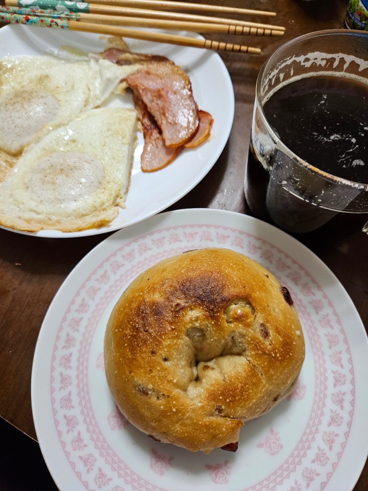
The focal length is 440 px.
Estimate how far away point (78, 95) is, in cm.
32.1
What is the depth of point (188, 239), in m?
0.267
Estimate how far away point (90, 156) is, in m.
0.301
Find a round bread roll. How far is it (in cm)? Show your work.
Position in the image: (202, 348)
Opposite edges: (130, 421), (273, 276)
Span in pixels = √((273 − 130)² + (421 − 276)²) = 204 px
Actual span ≈ 10.0 cm
Distance = focal length × actual span ÷ span in pixels = 440 × 10.0 ÷ 204 = 21.6 cm
